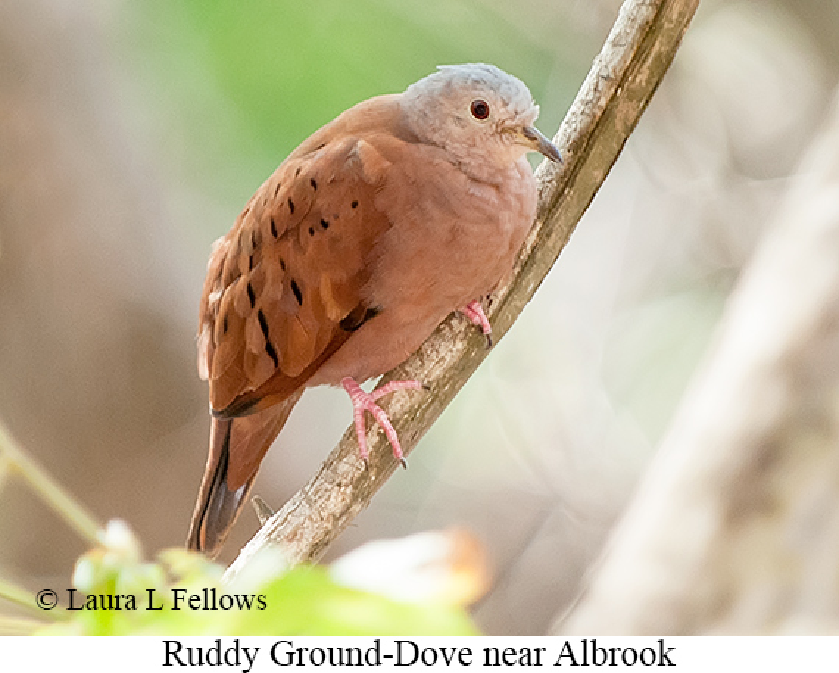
the bird z distance from camera: 13.7 inches
the bird grip opening: 2.8 inches
